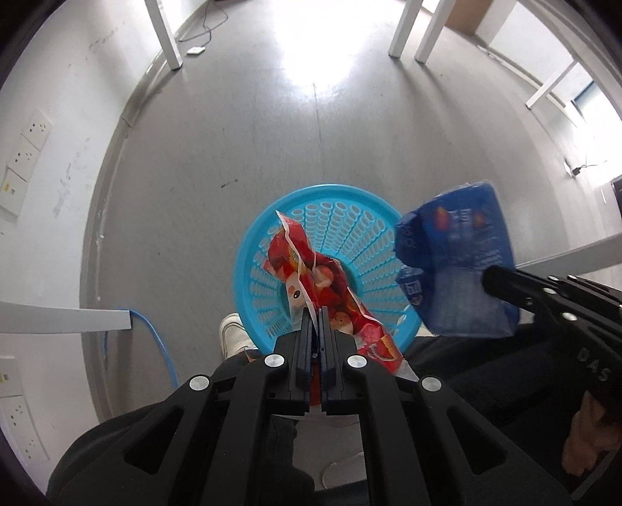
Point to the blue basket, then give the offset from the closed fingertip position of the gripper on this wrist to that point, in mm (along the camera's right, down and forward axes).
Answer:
[334, 218], offset (35, -99, 260)

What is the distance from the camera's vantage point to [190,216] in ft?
1.79

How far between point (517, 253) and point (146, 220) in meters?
1.17

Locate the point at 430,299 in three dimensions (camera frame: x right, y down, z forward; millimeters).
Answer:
(80, 29, 149)

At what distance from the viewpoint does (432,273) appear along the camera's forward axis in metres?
0.14

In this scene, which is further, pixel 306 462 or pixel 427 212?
pixel 306 462

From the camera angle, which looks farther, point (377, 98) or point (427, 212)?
point (377, 98)

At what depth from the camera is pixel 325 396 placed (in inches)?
2.79

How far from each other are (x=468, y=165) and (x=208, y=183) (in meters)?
0.83

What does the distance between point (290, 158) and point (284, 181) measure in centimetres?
7.5

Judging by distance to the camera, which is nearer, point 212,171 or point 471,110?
point 212,171

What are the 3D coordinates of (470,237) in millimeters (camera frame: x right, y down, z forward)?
(93, -12, 120)

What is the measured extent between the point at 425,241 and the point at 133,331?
657 millimetres

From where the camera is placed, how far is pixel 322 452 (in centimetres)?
44.4

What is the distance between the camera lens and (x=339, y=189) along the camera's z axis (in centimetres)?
32.2

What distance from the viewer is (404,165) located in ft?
2.06

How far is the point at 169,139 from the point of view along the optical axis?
0.59 m

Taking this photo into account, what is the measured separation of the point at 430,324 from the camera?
0.493 ft
